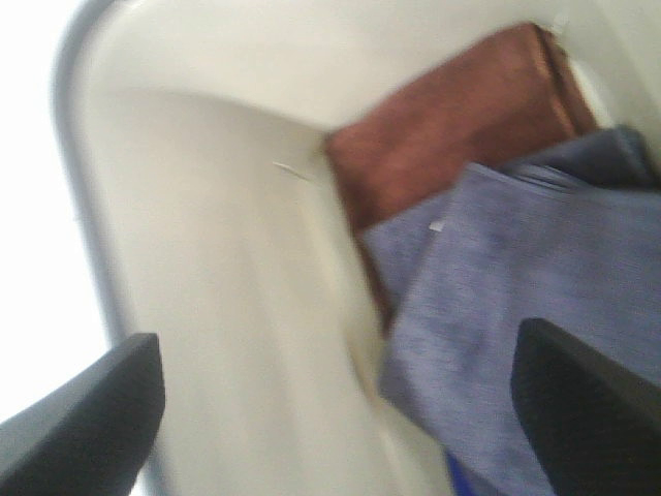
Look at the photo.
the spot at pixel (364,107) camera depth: 353 mm
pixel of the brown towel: (453,123)
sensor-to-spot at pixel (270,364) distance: 285 mm
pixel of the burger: no burger in view
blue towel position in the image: (515,269)
